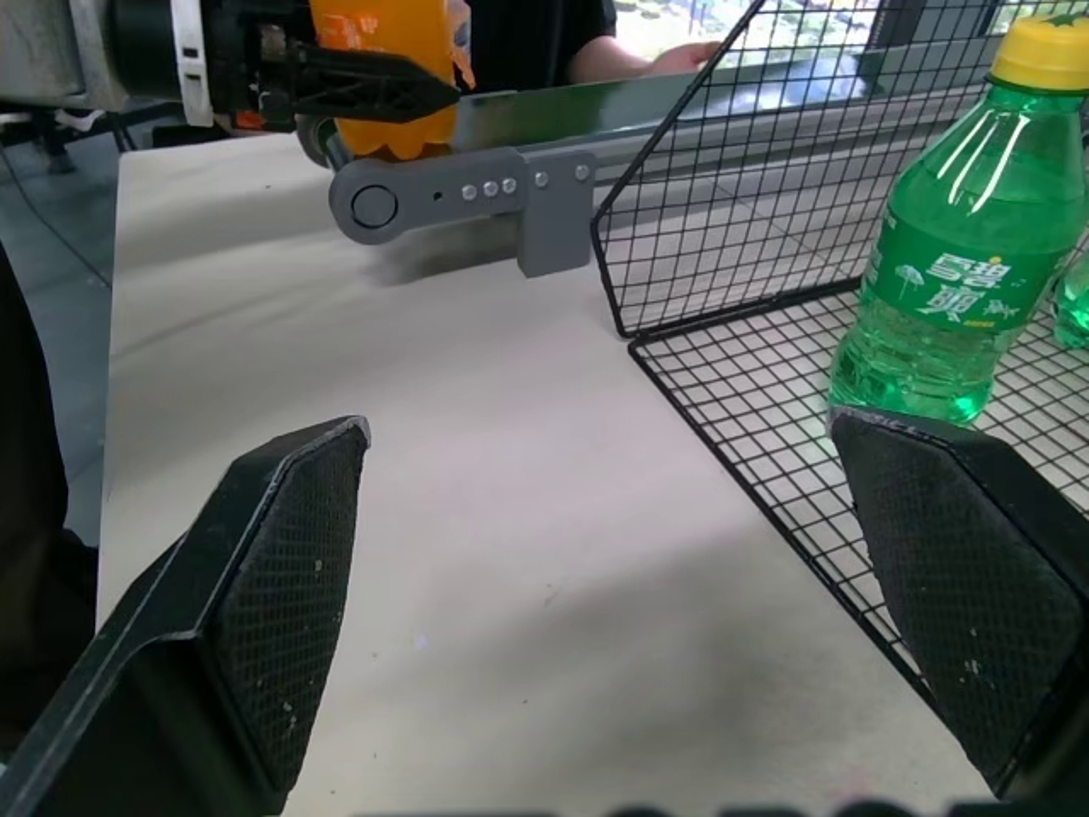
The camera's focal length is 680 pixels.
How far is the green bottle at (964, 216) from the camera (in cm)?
22.4
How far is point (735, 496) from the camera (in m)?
0.265
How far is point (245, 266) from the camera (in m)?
0.386
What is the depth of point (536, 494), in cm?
26.1
